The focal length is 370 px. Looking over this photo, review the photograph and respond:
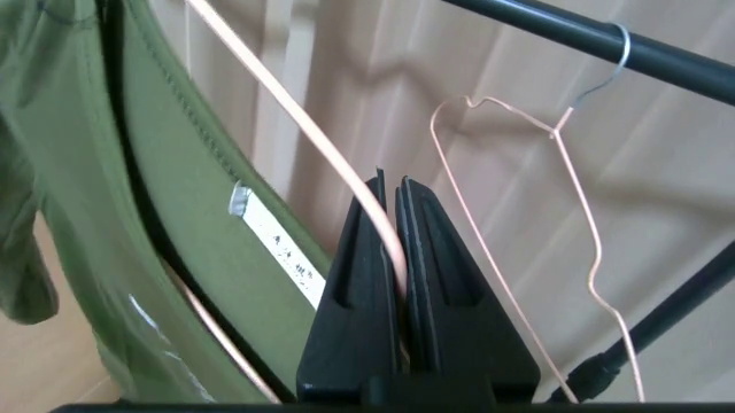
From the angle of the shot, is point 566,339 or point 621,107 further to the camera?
point 566,339

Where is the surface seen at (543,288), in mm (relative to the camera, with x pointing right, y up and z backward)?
(271, -125, -569)

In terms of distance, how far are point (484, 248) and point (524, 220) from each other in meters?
0.070

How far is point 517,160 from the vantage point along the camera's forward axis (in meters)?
0.499

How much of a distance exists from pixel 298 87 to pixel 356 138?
0.370 feet

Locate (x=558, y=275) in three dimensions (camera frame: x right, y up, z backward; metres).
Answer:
(0.285, -0.102, -0.550)

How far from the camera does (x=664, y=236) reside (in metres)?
0.464

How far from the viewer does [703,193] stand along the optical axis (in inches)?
16.64

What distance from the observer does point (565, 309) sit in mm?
575

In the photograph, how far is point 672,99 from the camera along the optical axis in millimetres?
387

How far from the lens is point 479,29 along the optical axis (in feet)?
1.355

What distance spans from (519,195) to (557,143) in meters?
0.088

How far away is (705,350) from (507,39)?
54.3 cm

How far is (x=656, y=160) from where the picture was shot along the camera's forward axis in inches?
16.56

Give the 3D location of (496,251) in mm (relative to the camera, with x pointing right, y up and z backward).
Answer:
(202, -69, -580)

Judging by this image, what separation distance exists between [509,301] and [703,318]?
0.841 feet

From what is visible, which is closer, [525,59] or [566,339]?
[525,59]

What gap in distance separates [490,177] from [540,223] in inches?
3.81

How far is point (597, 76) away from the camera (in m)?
0.410

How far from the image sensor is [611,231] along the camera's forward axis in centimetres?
48.1

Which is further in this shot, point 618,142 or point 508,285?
point 508,285
